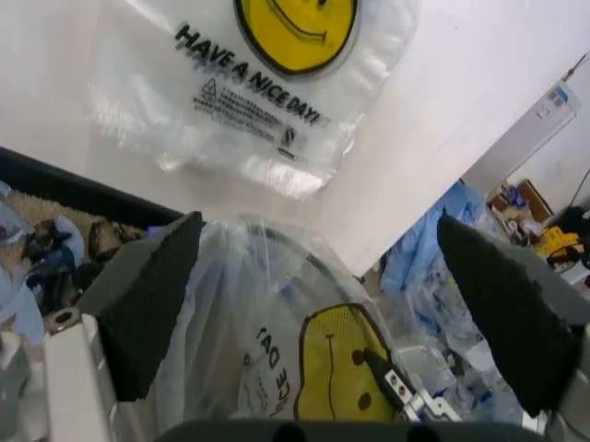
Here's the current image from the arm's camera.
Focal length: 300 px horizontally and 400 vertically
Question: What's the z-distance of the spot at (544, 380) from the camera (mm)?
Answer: About 81 millimeters

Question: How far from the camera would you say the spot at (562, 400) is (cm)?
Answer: About 7.7 centimeters

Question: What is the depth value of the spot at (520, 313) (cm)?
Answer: About 8.8 centimeters

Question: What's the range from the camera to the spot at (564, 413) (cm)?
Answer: About 7.5 centimeters

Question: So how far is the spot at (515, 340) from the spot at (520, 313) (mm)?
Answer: About 6 millimeters

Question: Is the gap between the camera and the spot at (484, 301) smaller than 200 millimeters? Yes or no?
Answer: Yes

